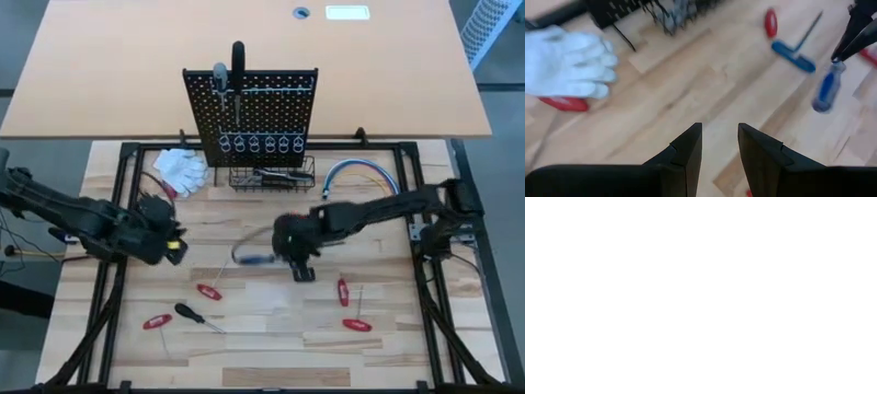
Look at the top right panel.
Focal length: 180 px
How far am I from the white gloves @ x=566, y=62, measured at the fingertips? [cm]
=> 35.1 cm
